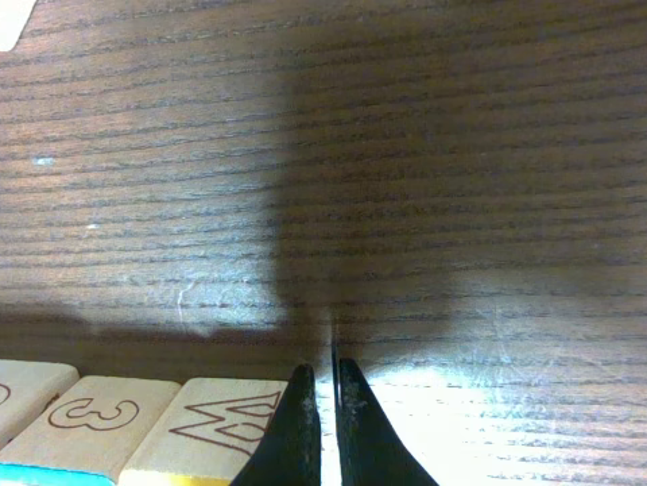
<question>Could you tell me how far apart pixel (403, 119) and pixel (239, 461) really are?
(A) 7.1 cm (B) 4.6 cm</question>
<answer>(A)</answer>
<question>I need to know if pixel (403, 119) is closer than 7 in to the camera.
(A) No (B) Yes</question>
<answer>(B)</answer>
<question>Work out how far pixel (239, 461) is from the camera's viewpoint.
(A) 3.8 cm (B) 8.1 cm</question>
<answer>(B)</answer>
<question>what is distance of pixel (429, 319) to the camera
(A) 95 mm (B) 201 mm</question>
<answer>(A)</answer>
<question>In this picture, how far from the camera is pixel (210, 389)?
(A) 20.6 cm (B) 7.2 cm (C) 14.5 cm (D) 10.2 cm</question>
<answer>(D)</answer>
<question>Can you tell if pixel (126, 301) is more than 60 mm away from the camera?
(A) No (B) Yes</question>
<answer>(B)</answer>
